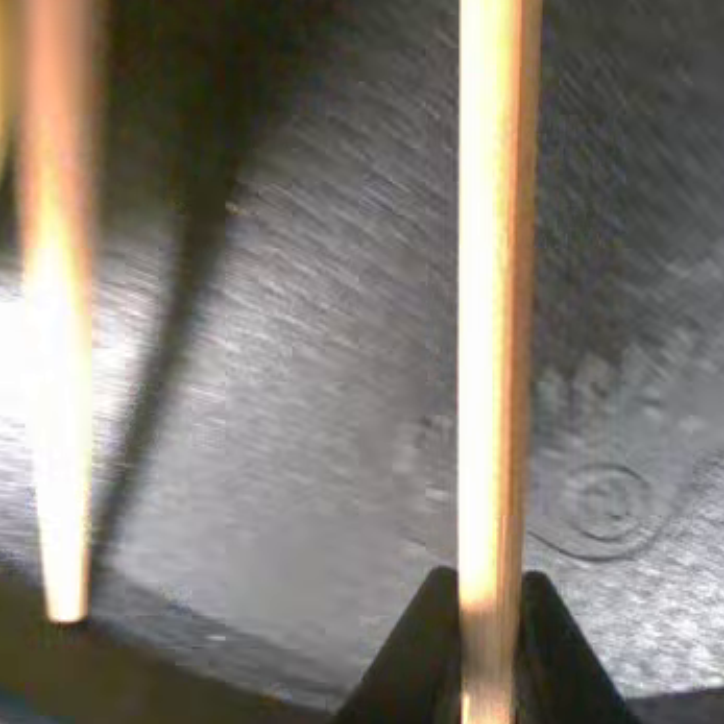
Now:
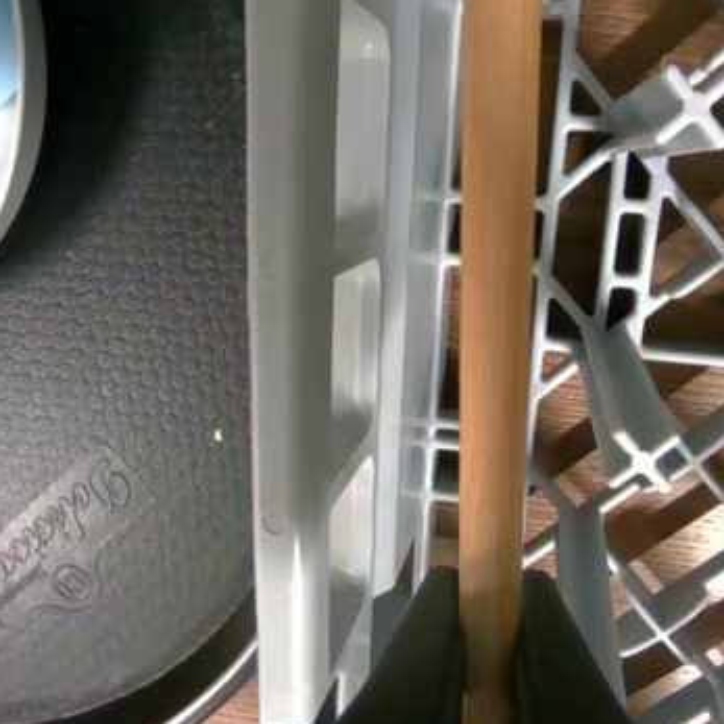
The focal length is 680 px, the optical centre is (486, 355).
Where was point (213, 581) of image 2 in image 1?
out of view
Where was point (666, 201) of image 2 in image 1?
out of view
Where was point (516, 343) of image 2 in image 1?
moved
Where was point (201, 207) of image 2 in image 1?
out of view
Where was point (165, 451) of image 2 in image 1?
out of view
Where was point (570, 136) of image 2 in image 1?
out of view
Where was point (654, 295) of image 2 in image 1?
out of view
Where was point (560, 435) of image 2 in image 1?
out of view
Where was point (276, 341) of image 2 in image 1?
out of view
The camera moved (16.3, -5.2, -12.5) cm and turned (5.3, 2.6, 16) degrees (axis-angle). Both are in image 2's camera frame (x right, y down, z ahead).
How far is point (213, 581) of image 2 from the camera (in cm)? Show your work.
In image 1: out of view, so can't triangulate
Estimated depth ≈ 22.5 cm
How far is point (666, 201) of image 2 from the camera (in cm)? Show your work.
In image 1: out of view, so can't triangulate
Estimated depth ≈ 17.5 cm
